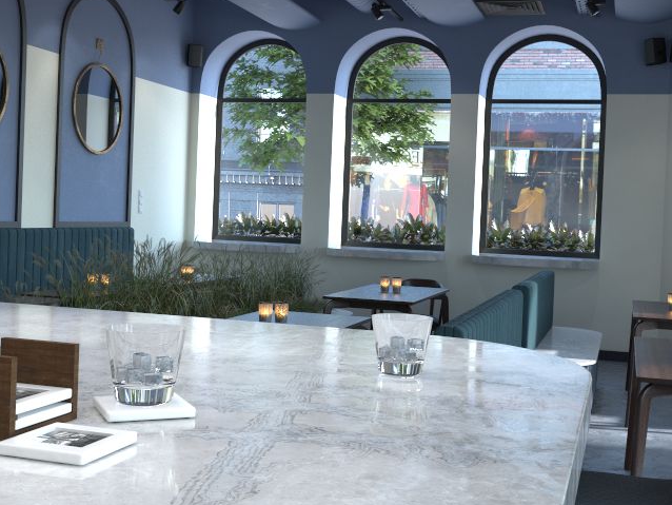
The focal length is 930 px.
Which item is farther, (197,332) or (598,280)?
(598,280)

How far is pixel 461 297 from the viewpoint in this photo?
9837 mm

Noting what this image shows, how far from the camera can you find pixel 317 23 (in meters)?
10.2

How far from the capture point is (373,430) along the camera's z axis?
124 centimetres

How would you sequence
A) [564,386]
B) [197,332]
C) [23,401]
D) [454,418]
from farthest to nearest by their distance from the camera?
1. [197,332]
2. [564,386]
3. [454,418]
4. [23,401]

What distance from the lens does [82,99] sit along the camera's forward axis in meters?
8.60

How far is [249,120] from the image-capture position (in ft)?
36.2

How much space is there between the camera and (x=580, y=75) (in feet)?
32.4

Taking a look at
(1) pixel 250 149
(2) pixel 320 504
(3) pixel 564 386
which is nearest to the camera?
(2) pixel 320 504

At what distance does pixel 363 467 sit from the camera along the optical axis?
106 cm

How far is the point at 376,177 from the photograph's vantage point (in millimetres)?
10589

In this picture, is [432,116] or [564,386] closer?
[564,386]

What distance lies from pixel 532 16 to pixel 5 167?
5.36 metres

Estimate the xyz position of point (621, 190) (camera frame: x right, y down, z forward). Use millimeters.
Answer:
(2871, -624, 9314)

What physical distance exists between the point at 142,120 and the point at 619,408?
5.54 metres

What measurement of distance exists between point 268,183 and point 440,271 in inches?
95.2

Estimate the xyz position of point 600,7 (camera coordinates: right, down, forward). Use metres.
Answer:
(2.67, -2.46, 9.32)

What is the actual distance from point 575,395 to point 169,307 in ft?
14.7

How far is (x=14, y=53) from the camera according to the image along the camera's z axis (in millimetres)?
7641

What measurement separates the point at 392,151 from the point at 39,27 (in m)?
4.15

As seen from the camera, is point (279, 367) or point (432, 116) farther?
point (432, 116)

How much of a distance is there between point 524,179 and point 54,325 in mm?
8423

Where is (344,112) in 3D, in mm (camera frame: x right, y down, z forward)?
(102, -1597, 10607)
